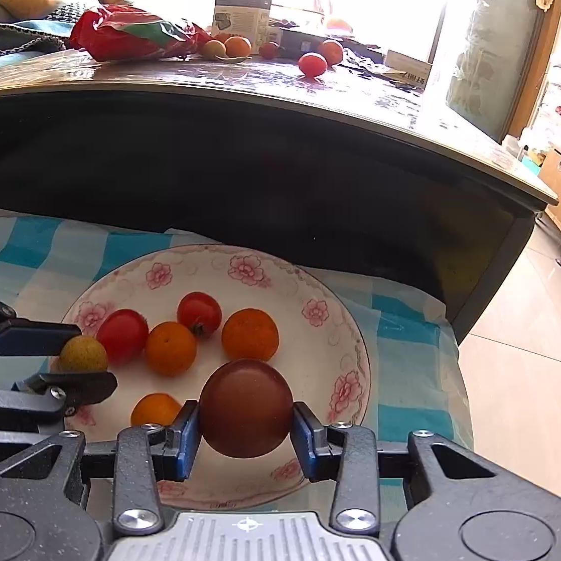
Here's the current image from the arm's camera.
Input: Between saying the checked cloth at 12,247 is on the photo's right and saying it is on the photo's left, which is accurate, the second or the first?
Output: the second
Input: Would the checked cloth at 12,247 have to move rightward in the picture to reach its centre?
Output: yes
